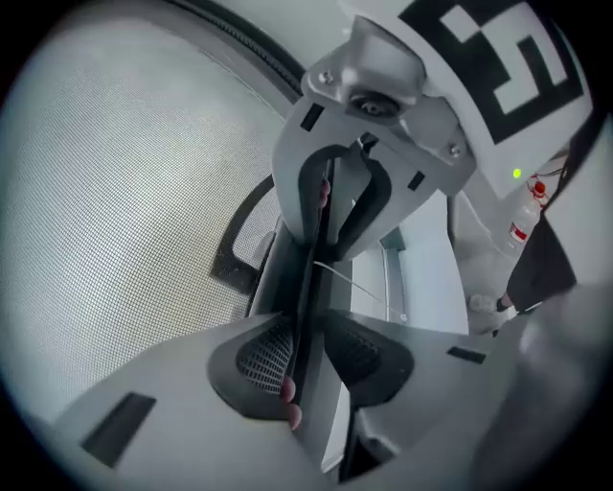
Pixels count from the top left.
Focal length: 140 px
[request] If I'm looking through this camera, how far away is the spot at x=423, y=177? A rough figure will do.
[reply] About 64mm from the camera.
[request] How far does the spot at x=414, y=171 lie from the point of view of this shot? A rough figure will do.
[reply] Around 64mm.
[request] What depth would a depth sensor at the camera report for the spot at x=393, y=205? A rough figure will do.
[reply] It's about 81mm away.
[request] Is it the case that the spot at x=395, y=257 lies farther from the camera than the spot at x=336, y=142? Yes or no?
[reply] yes
[request] From this vantage point, how far off is the spot at x=406, y=234? A rough figure will do.
[reply] Approximately 723mm.
[request] How far off is the spot at x=305, y=276 from whoever took this picture? A rough figure will do.
[reply] The depth is 118mm.
